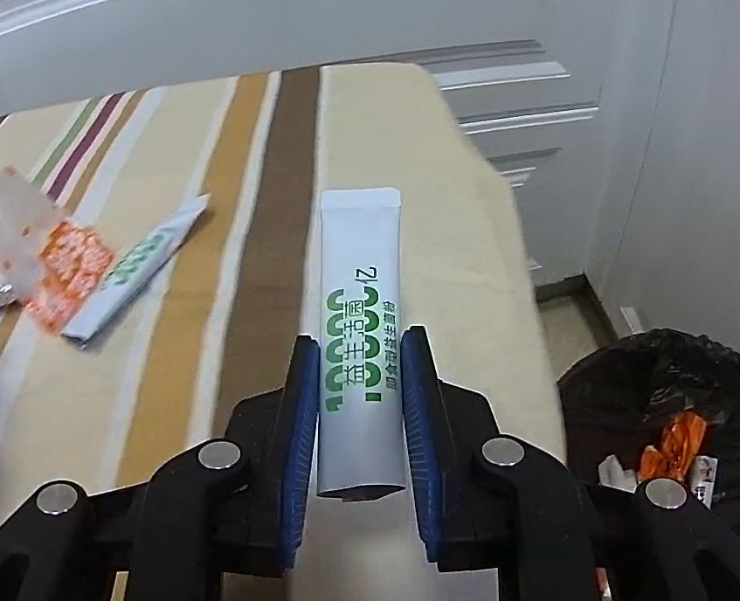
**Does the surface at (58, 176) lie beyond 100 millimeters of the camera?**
Yes

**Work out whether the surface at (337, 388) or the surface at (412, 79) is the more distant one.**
The surface at (412, 79)

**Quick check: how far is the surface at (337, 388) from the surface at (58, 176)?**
Approx. 271 millimeters

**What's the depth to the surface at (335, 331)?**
Approx. 123 millimeters

